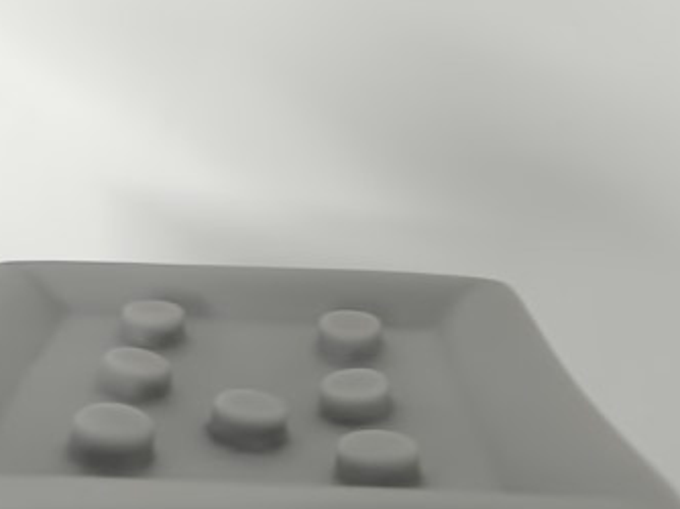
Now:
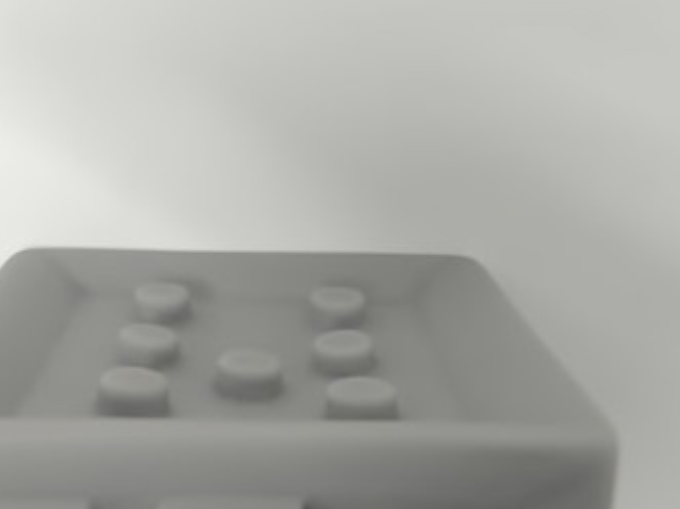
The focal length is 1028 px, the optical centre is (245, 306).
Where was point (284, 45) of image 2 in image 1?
[282, 20]
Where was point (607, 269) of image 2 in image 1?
[535, 196]
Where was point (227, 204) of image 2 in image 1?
[238, 144]
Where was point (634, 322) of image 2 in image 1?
[556, 238]
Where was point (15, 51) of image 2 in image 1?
[75, 25]
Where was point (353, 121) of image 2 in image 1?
[336, 78]
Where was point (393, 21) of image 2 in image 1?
[366, 1]
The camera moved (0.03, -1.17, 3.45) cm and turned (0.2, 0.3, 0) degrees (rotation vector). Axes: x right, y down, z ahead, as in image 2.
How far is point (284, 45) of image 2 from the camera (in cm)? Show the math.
In image 1: (282, 20)
Lens distortion: small
With the camera's turn undone = (282, 20) rotated by (-0.2, -0.3, 0) degrees = (277, 24)
Shift in y = 24 − 45 = -21 px
Pixels from centre = 24 − 306 = -282 px
Depth = (focal length × move down − pixels from centre × move ahead) ÷ shift = (1028 × (-1.17) − (-282) × 3.45) ÷ (-21) = (-1202.76 − (-972.9)) ÷ (-21) = -229.86 ÷ (-21) = 10.9 cm
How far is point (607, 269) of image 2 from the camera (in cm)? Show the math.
In image 1: (535, 196)
Lens distortion: small
With the camera's turn undone = (535, 196) rotated by (-0.2, -0.3, 0) degrees = (529, 200)
Shift in x = 529 − 607 = -78 px
Pixels from centre = 529 − 245 = 284 px
Depth = (focal length × move right − pixels from centre × move ahead) ÷ shift = (1028 × 0.03 − 284 × 3.45) ÷ (-78) = (30.84 − 979.8) ÷ (-78) = -948.96 ÷ (-78) = 12.2 cm
